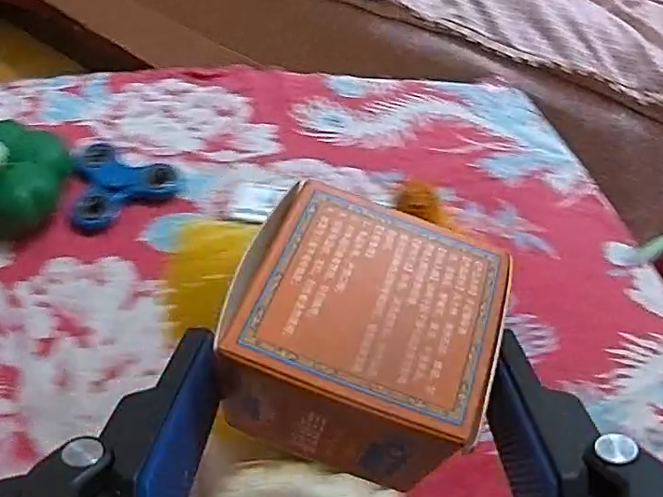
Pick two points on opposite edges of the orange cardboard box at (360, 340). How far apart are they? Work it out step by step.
Real size ≈ 5.0 cm
Edges: (227, 294), (490, 385)
Size in pixels = √((490 − 227)² + (385 − 294)²) = 278 px
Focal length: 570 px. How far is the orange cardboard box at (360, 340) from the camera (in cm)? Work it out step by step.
Distance = focal length × real size / size in pixels = 570 × 5.0 / 278 = 10.3 cm
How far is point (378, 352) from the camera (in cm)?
9.6
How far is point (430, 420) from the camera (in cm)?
9.0
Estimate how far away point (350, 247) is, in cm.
10.9
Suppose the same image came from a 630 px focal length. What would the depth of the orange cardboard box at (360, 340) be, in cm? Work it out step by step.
Distance = focal length × real size / size in pixels = 630 × 5.0 / 278 = 11.3 cm
